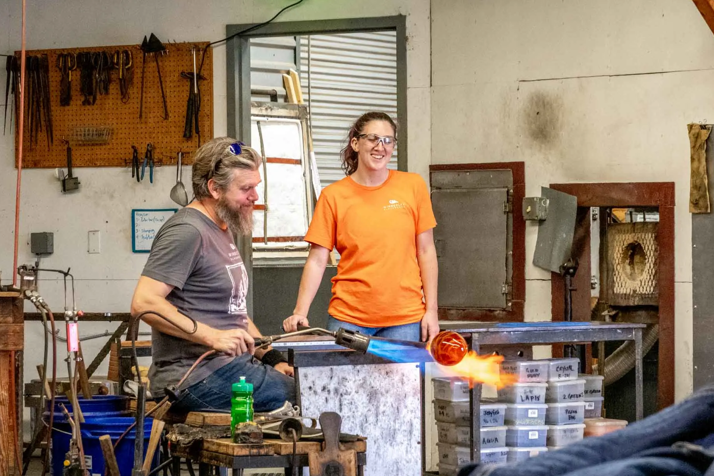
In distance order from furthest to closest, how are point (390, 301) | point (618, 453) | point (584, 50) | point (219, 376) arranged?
point (584, 50)
point (390, 301)
point (219, 376)
point (618, 453)

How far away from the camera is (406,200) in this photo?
30.1 ft

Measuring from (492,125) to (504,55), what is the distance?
0.45 m

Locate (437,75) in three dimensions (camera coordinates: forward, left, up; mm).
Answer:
(12453, -523, 1059)

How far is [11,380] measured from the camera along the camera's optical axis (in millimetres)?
8352

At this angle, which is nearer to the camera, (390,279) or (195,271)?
(195,271)

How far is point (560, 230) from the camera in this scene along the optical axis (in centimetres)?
1176

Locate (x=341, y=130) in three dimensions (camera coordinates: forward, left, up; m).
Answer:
(19.42, 0.16, 1.09)

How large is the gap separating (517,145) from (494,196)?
1.17ft

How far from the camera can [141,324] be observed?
13.1 metres

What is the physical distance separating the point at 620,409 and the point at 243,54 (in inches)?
140

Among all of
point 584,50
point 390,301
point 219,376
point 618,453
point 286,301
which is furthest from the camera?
point 286,301

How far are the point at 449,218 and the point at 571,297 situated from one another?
1.03 m

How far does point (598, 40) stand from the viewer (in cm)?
1163

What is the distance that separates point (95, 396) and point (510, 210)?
3.38 m

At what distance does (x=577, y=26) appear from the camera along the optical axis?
11739 mm

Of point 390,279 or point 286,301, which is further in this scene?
point 286,301

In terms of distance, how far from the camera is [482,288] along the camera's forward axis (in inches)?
478

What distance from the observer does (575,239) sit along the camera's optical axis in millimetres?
11852

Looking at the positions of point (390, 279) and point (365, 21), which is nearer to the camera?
point (390, 279)

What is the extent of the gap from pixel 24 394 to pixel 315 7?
10.5 feet

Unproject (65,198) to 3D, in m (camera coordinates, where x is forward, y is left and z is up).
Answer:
(13.74, 2.09, 0.28)

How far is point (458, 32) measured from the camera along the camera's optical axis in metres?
12.3
